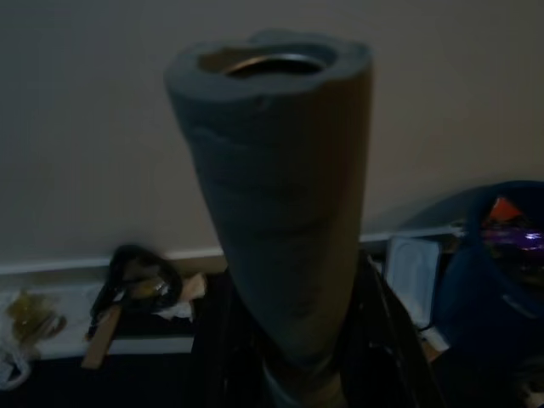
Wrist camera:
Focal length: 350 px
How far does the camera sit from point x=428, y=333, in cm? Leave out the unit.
63.7
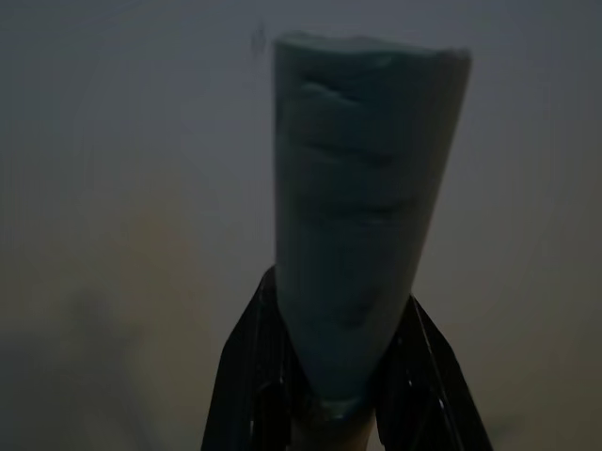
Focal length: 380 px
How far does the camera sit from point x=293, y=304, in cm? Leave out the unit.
6.7
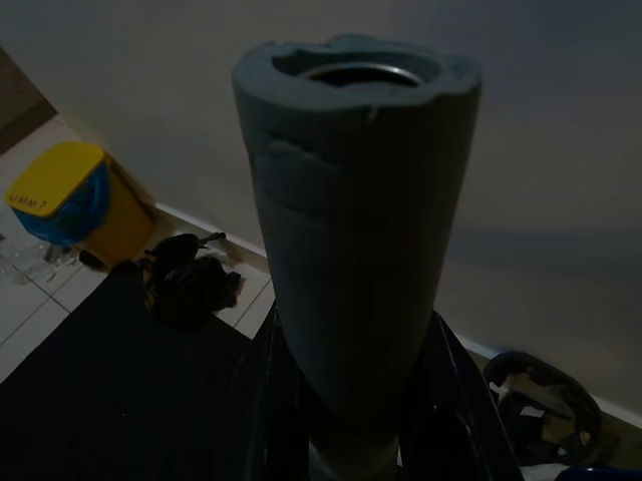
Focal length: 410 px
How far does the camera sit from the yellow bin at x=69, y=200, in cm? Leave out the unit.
83.4
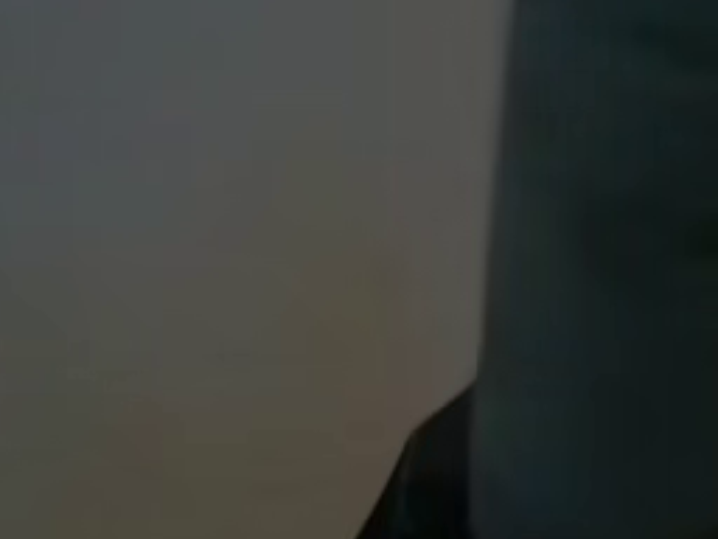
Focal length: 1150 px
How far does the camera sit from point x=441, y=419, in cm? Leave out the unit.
7.9
